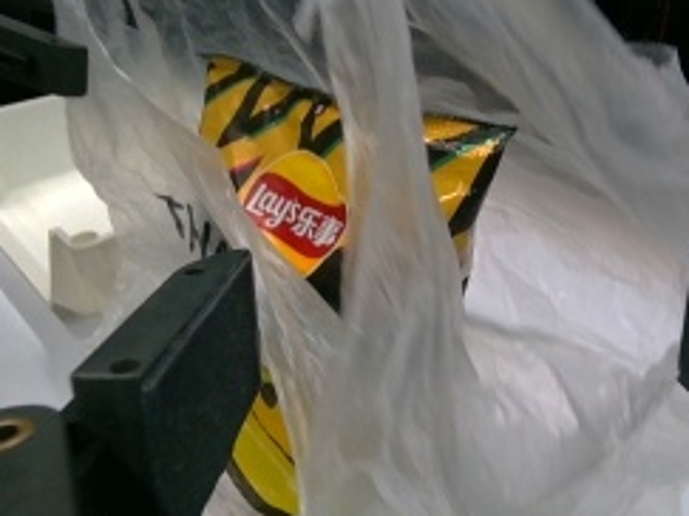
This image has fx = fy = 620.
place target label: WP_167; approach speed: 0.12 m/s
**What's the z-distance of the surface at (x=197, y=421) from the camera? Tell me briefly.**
Approximately 3.1 in.

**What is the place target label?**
WP_167

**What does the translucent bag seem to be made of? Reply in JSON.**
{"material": "plastic"}

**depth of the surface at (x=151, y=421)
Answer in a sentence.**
It's about 2.7 in away.

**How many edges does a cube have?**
A cube has 12 edges.

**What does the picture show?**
A black gripper is next to a translucent plastic bag holding a yellow Lay's packet.

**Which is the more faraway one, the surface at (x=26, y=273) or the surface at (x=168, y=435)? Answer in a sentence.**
The surface at (x=26, y=273) is the farther one.

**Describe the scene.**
A yellow and black Lay's packet sits partly inside a crumpled, translucent white plastic bag. Black gripper parts reach in from the left edge. A white molded object is visible behind them on the left.

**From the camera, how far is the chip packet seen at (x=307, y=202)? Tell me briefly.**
Estimated at 10.3 in.

